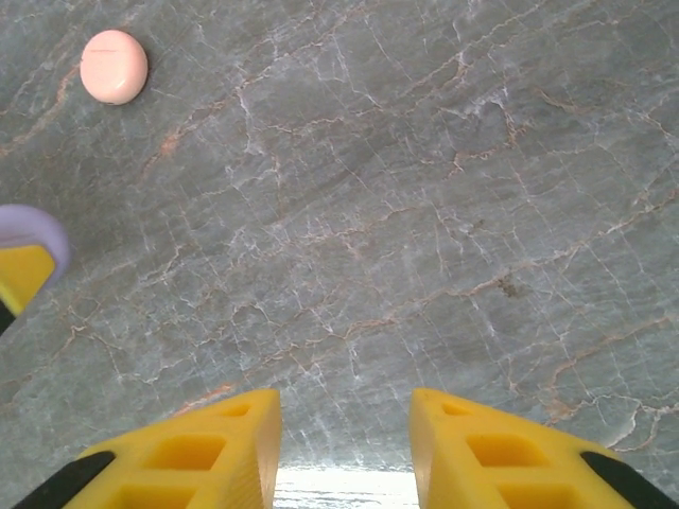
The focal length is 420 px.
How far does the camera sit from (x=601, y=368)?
0.202 m

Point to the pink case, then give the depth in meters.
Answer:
[116, 65], 0.278 meters

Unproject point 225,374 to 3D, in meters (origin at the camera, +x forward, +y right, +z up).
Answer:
(0.262, -0.075, -0.079)

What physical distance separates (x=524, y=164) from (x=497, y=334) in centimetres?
9.0

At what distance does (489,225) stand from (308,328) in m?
0.119

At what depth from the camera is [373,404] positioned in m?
0.234

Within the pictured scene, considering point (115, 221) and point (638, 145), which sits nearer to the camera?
point (638, 145)

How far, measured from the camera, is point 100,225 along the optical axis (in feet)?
0.980

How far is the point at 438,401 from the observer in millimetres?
82

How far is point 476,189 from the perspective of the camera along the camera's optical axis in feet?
0.735

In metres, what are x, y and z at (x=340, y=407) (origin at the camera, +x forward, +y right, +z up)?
(0.240, -0.002, -0.091)

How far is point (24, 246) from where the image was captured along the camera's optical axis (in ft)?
0.685

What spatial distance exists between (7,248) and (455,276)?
0.225 m

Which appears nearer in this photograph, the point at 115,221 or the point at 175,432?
the point at 175,432

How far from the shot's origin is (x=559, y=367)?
20.7 cm

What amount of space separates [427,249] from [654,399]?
129mm

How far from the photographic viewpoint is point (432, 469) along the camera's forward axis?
0.237 feet

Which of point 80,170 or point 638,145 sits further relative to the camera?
point 80,170
